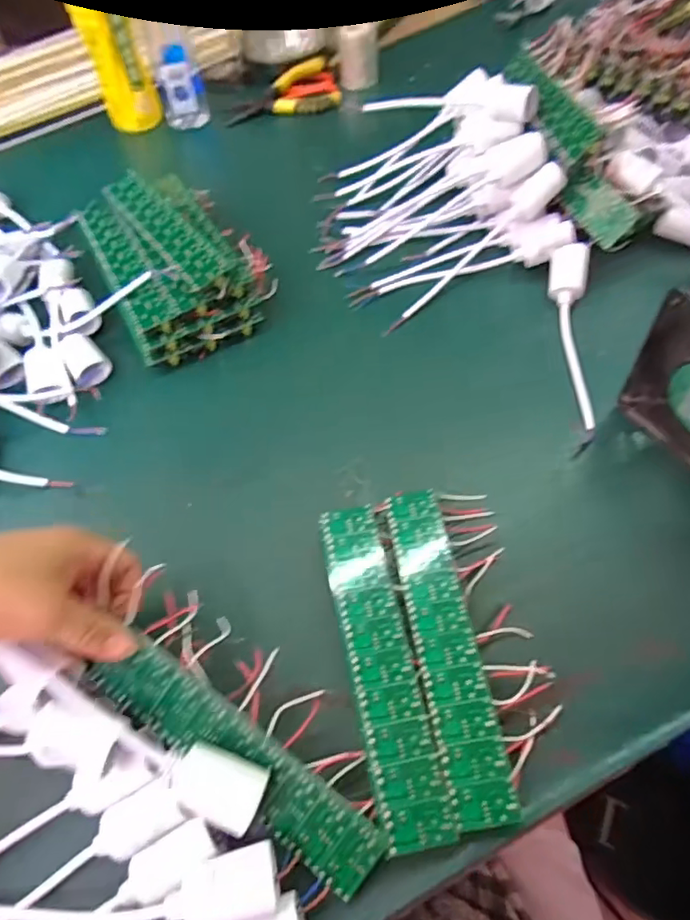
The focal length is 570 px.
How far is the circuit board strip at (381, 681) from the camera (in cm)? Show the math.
Edge pixels: (337, 510), (424, 849)
Physical size ~ 21.7 cm
Apparent size = sqrt((424 - 337)**2 + (849 - 510)**2) = 350 px
Depth = focal length * physical size / apparent size = 570 * 21.7 / 350 = 35.3 cm
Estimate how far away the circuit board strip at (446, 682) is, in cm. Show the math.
Edge pixels: (404, 494), (493, 830)
Physical size ~ 21.9 cm
Apparent size = sqrt((493 - 404)**2 + (830 - 494)**2) = 348 px
Depth = focal length * physical size / apparent size = 570 * 21.9 / 348 = 35.9 cm
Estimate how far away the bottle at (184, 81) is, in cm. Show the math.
Edge pixels: (174, 42), (190, 130)
Physical size ~ 11.3 cm
Apparent size = sqrt((190 - 174)**2 + (130 - 42)**2) = 89 px
Depth = focal length * physical size / apparent size = 570 * 11.3 / 89 = 72.4 cm
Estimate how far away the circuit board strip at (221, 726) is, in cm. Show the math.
Edge pixels: (119, 661), (371, 872)
Physical size ~ 17.9 cm
Apparent size = sqrt((371 - 119)**2 + (872 - 661)**2) = 329 px
Depth = focal length * physical size / apparent size = 570 * 17.9 / 329 = 31.0 cm
